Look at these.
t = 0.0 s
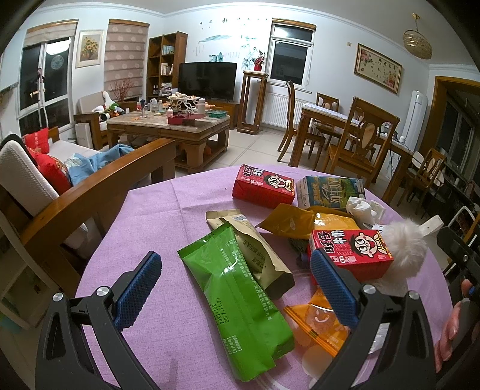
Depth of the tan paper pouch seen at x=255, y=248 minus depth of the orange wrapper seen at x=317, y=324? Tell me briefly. The gap is 55mm.
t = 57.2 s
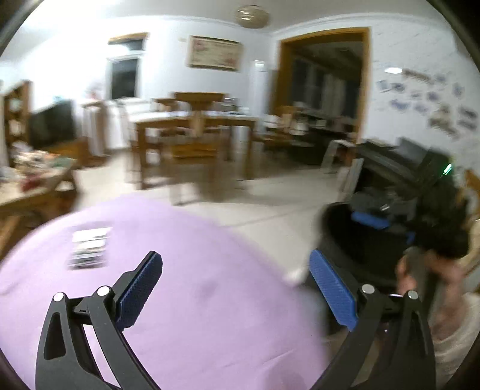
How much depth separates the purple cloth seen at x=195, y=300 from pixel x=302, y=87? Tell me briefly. 3594mm farther.
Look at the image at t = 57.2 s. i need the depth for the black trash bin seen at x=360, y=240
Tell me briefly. 434mm from the camera.
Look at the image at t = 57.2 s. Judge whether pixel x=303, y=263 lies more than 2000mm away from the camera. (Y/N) N
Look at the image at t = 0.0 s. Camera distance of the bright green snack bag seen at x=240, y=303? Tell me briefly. That's 134mm.
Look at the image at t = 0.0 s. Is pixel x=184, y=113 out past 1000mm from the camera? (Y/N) Y
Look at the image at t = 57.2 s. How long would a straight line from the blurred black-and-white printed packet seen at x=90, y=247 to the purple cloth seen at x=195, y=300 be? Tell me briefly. The distance is about 201mm.
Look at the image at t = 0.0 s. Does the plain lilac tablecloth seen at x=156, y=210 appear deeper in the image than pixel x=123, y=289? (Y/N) Y
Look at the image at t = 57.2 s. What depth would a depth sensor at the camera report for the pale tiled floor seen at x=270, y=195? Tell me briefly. I'd estimate 2042mm.
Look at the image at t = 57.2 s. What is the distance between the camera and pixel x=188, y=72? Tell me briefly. Close to 2842mm.
